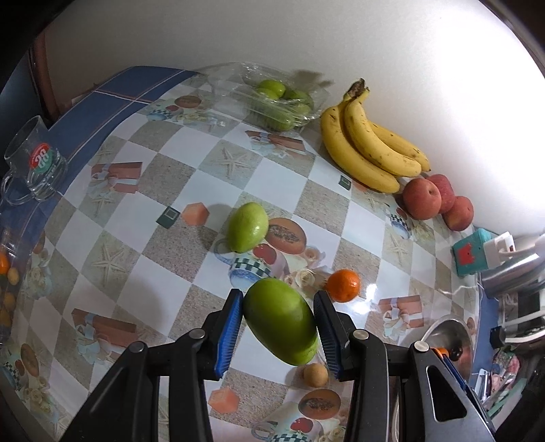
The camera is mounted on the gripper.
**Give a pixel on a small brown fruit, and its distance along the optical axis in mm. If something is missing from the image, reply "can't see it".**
<315, 374>, 169 mm

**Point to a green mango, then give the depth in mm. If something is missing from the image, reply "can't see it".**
<281, 320>, 99 mm

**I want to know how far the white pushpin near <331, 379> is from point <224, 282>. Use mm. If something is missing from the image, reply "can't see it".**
can't see it

